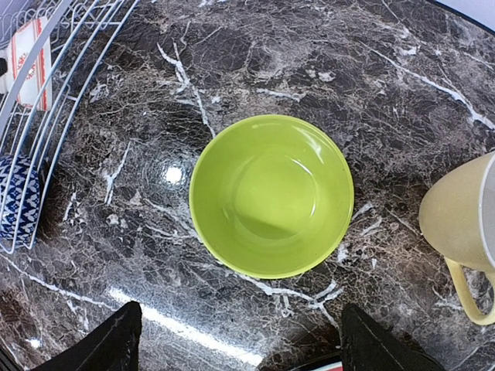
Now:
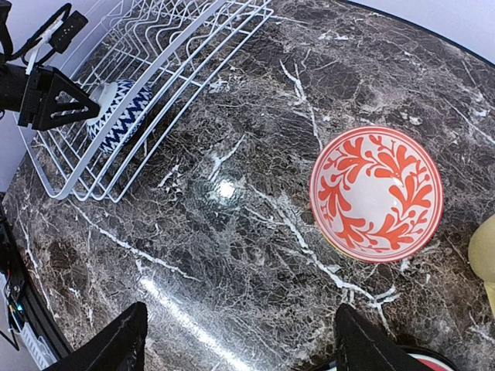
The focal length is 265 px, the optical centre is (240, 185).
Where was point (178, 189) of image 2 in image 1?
[81, 220]
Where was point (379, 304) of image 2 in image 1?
[321, 304]
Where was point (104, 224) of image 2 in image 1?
[30, 270]
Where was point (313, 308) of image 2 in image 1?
[247, 321]
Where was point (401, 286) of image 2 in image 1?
[343, 279]
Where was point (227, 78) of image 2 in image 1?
[105, 80]
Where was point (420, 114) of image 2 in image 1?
[332, 67]
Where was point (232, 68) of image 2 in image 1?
[109, 67]
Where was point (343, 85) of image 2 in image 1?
[231, 54]
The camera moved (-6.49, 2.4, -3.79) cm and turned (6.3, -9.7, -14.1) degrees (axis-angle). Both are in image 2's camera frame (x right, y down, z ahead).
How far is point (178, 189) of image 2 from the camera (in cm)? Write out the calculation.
In image 1: (81, 220)
Lens distortion: too large to triangulate
Depth by eye ≈ 32.2 cm
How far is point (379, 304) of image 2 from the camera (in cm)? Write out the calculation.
In image 1: (321, 304)
Lens distortion: too large to triangulate
Depth by eye ≈ 22.0 cm
